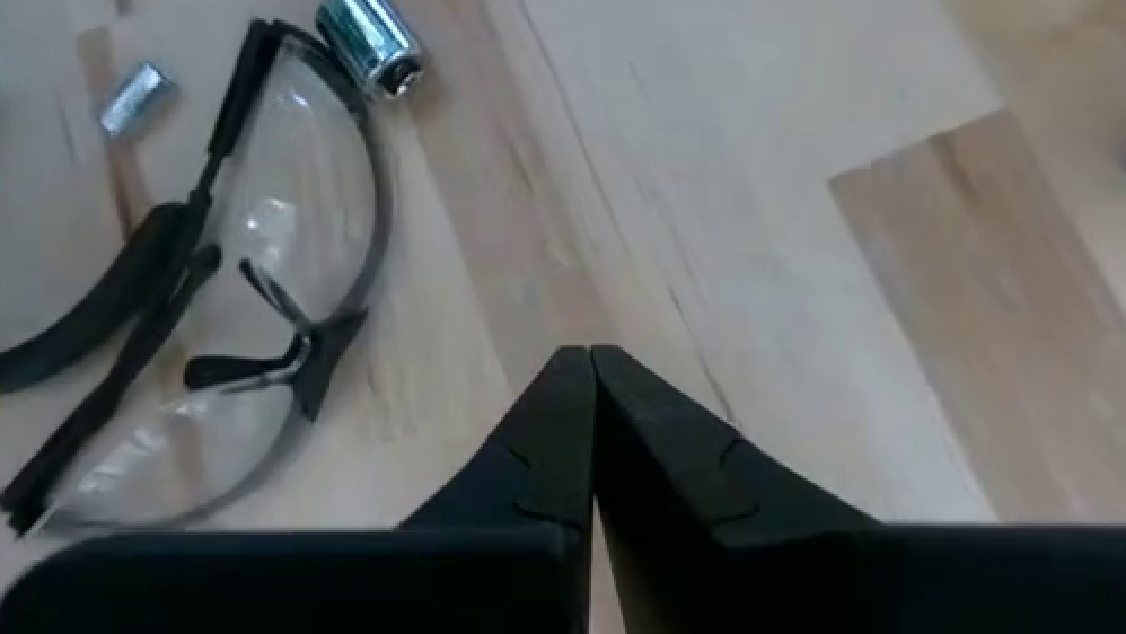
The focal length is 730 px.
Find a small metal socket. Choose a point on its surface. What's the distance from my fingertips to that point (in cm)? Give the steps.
Where the fingertips would meet: pixel (592, 377), depth ≈ 10.9 cm
Small metal socket: pixel (362, 25), depth ≈ 18.1 cm
Ahead = object depth - fingertip depth = 18.1 - 10.9 = 7.2 cm
Right of the fingertips ≈ -5.0 cm
Down from the fingertips ≈ -7.5 cm
Straight-line distance = √(ahead² + right² + down²) = √(7.2² + (-5.0)² + (-7.5)²) = 11.5 cm
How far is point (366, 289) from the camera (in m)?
0.18
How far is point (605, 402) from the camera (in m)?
0.09
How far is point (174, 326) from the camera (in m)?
0.19
